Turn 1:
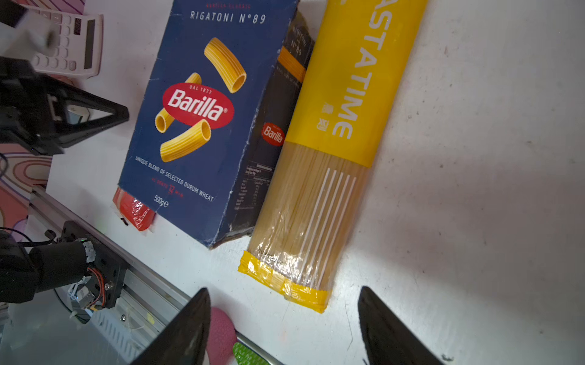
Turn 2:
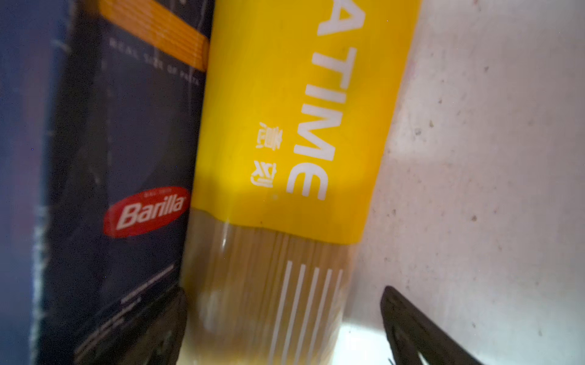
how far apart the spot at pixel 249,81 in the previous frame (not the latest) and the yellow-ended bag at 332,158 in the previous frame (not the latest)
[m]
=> 0.090 metres
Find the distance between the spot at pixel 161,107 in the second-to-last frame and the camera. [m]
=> 0.199 metres.
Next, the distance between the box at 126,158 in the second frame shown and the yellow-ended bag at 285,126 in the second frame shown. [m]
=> The distance is about 0.053 metres.
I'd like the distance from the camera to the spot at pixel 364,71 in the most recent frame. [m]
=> It's 0.076 metres away.
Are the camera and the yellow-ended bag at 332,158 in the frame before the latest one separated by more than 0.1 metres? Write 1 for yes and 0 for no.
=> 1
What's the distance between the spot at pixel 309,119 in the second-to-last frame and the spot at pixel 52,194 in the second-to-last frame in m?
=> 0.594 metres or so.
